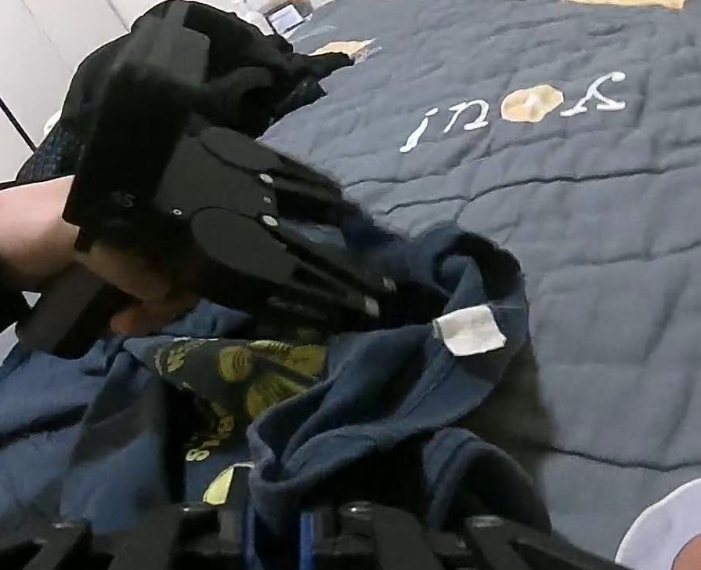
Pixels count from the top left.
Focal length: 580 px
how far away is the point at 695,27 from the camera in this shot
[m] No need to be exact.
0.47 m

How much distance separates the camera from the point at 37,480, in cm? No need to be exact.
34 cm

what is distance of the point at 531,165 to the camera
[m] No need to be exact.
0.40 m

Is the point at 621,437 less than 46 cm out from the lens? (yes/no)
Yes

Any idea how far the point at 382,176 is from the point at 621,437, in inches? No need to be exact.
13 in

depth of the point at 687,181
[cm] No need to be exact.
31 cm

